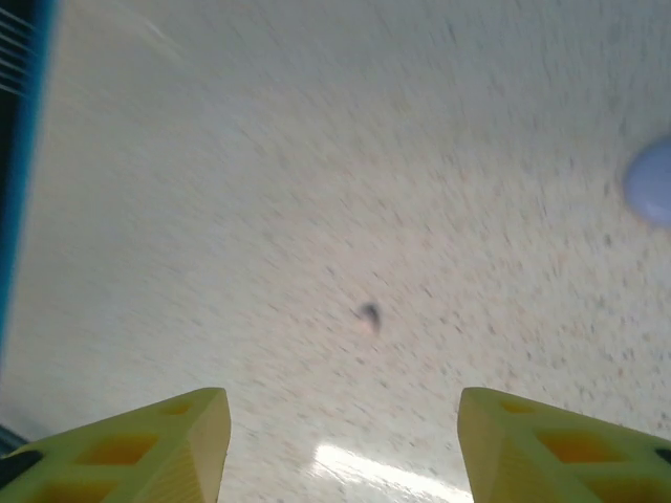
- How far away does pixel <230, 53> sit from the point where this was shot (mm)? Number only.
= 416
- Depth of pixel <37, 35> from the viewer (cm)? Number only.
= 65.9
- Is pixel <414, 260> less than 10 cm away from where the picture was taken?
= nope
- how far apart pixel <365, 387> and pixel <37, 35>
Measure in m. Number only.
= 0.767
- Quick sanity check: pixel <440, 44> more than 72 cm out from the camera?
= nope
